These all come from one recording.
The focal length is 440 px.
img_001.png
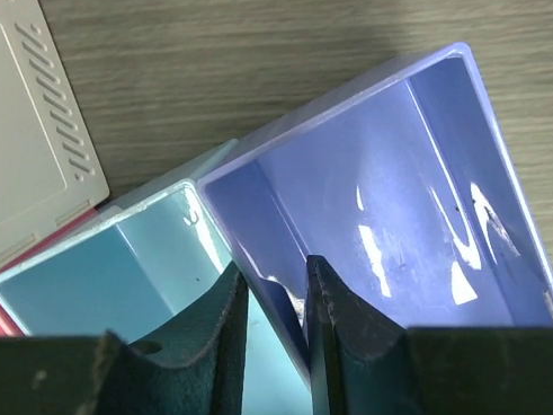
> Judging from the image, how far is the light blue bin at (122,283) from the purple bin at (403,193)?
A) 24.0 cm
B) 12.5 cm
B) 12.5 cm
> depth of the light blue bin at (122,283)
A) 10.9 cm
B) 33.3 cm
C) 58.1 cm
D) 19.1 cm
D) 19.1 cm
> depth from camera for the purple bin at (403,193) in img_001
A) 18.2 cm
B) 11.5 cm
A) 18.2 cm
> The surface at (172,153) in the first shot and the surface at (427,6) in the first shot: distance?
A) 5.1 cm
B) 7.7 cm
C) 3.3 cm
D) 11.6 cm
D) 11.6 cm
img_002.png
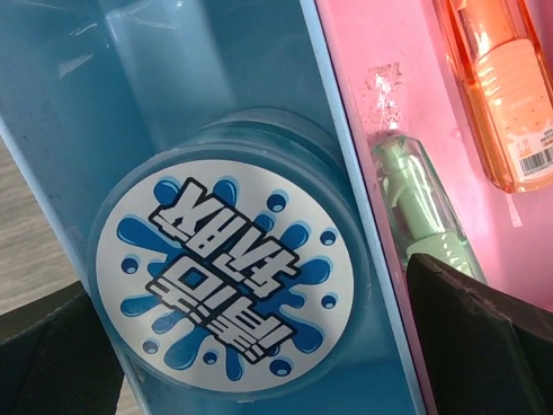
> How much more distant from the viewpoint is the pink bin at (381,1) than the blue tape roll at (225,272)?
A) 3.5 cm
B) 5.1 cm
B) 5.1 cm
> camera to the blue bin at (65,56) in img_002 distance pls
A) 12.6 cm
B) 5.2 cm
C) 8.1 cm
A) 12.6 cm
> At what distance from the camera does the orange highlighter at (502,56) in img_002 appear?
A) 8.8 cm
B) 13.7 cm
B) 13.7 cm
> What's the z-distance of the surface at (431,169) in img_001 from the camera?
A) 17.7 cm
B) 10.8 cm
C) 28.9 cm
A) 17.7 cm
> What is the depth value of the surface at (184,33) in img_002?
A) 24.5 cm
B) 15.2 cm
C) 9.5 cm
B) 15.2 cm
